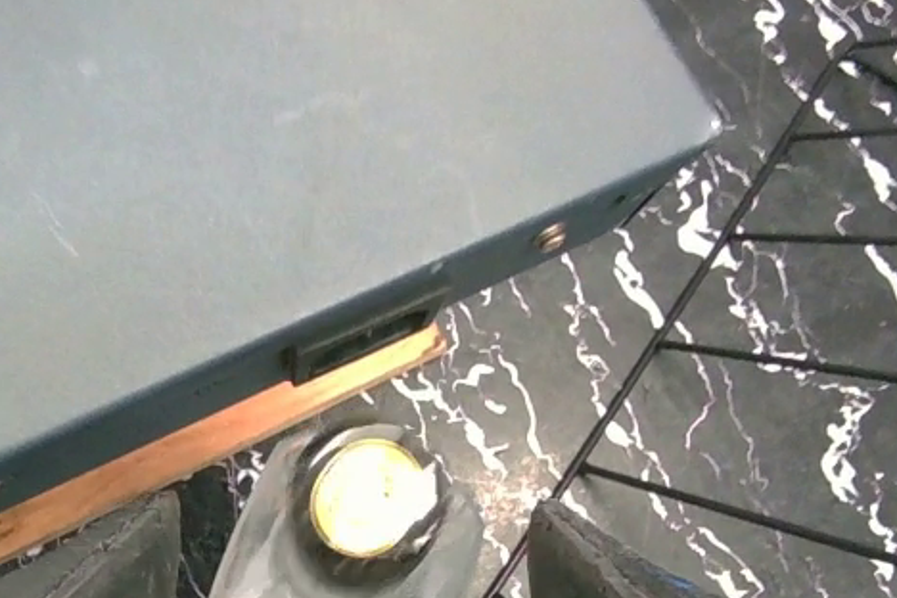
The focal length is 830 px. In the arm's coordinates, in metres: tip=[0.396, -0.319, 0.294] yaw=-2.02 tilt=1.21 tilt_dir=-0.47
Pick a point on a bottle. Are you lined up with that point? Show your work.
Bottle: at (351, 552)
Where the gripper would land if lowered vertically: (349, 516)
Offset right in the picture: about 0.000 m
Offset up in the picture: about -0.007 m
Picture right, in the arm's axes = (cos(yaw), sin(yaw)) = (cos(-2.02), sin(-2.02)) = (-0.434, -0.901)
Picture up, in the arm's axes = (-sin(yaw), cos(yaw)) = (0.901, -0.434)
Move = offset right * picture right + offset up * picture up = 0.000 * (-0.434, -0.901) + (-0.007) * (0.901, -0.434) = (-0.006, 0.003) m
New position = tip + move = (0.396, -0.319) + (-0.006, 0.003) = (0.390, -0.316) m
Length of the move = sqrt((-0.006)^2 + 0.003^2) = 0.007 m
Lined up (within 0.02 m)? 0.007 < 0.02, so yes
